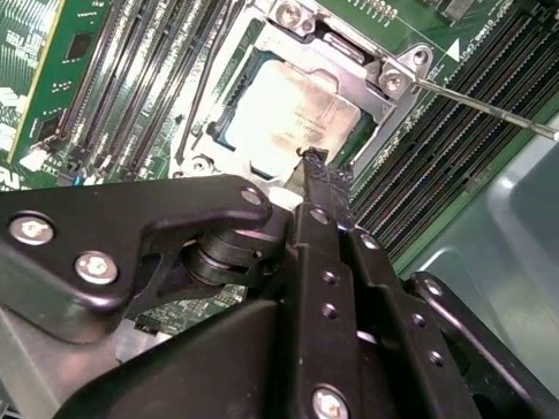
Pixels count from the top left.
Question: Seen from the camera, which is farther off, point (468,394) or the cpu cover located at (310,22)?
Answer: The cpu cover located at (310,22).

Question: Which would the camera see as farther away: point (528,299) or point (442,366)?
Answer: Point (528,299).

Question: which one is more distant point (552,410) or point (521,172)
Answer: Point (521,172).

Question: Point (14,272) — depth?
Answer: 2.6 inches.

